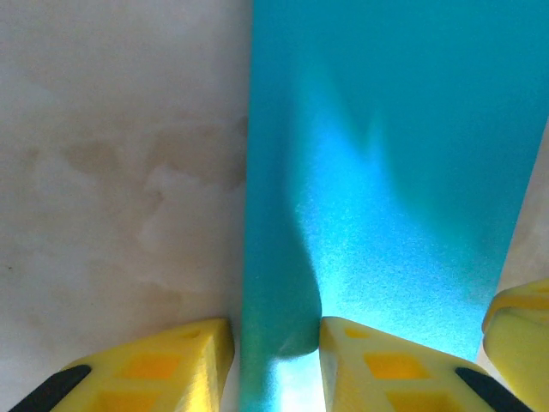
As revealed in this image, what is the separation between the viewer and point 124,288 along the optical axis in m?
0.080

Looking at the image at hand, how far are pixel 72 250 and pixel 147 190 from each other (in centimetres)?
2.1

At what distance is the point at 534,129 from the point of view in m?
0.098

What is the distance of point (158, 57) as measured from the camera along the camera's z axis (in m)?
0.066

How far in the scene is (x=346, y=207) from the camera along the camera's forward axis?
0.087 m

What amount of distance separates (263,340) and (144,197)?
50mm

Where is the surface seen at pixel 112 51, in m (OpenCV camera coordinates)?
(-0.030, -0.030, 0.064)

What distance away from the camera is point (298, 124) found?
0.077 metres

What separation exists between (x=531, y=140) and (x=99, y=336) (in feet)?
0.430

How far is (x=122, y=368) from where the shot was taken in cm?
6.5

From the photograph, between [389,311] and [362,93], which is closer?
[362,93]

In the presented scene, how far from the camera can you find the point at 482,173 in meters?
0.098

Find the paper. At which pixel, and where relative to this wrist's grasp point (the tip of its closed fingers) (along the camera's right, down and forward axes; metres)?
(386, 172), offset (0.030, -0.044, -0.006)

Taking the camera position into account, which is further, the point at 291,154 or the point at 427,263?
the point at 427,263

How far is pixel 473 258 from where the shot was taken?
10.7 centimetres

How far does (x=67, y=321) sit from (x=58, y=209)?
0.028 metres

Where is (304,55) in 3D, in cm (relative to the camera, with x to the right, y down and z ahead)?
(0.8, -3.3, 7.2)

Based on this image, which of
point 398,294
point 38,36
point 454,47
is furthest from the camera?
point 398,294
